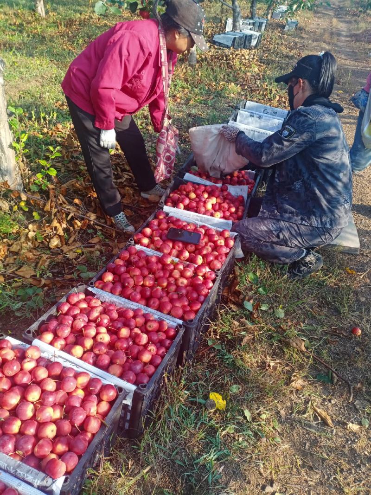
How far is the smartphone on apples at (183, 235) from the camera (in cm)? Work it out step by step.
Endpoints: (167, 233), (200, 239)
Actual size ≈ 31.6 cm
Size in pixels = √((200 - 167)² + (239 - 233)²) = 34 px
Focal length ≈ 340 px
Depth = focal length · actual size / size in pixels = 340 · 31.6 / 34 = 316.0 cm
